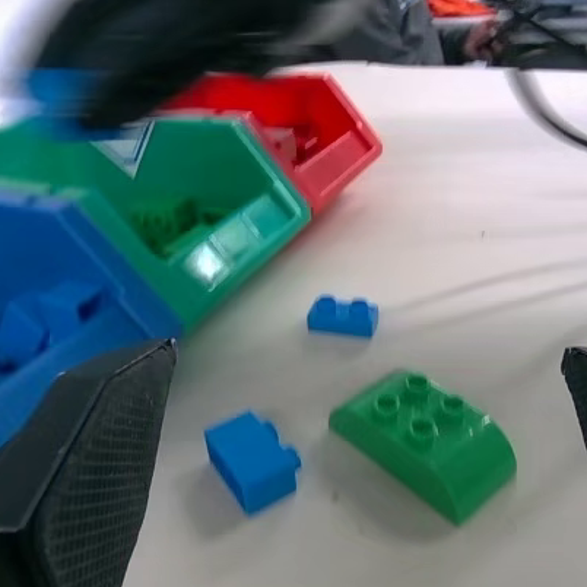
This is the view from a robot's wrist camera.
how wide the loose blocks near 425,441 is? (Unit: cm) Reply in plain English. Something like 3.5 cm.
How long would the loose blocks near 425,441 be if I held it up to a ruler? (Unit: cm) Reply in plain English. I make the loose blocks near 425,441 about 5.7 cm.
